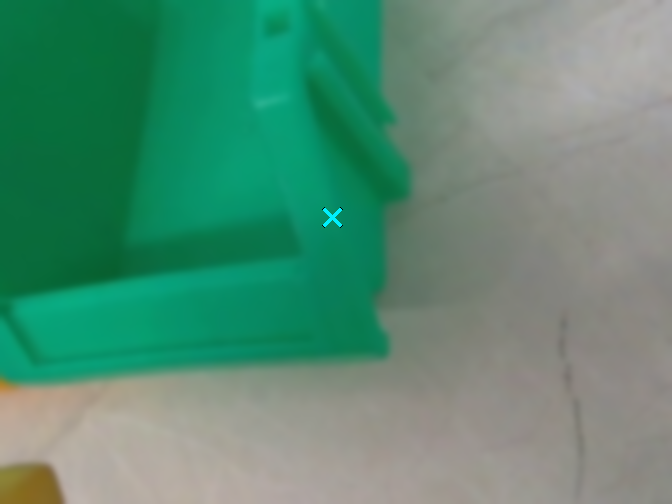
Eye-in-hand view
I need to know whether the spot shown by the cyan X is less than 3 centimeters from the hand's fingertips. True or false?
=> False
